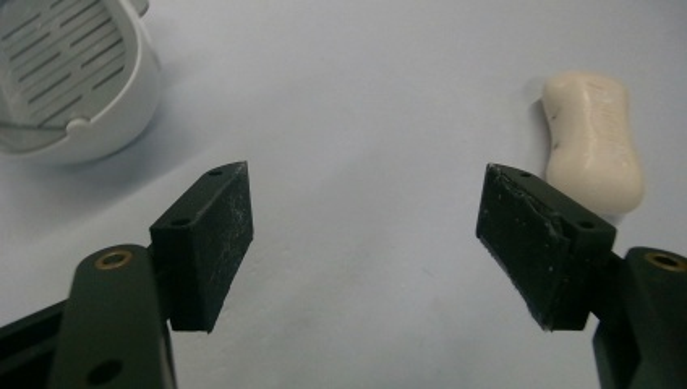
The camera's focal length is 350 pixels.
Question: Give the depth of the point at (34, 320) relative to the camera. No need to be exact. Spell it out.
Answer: sixty-three millimetres

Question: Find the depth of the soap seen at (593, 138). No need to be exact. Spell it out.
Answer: one hundred ninety-two millimetres

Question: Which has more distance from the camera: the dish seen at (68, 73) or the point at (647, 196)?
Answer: the point at (647, 196)

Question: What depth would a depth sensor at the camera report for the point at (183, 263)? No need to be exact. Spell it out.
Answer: seventy-four millimetres

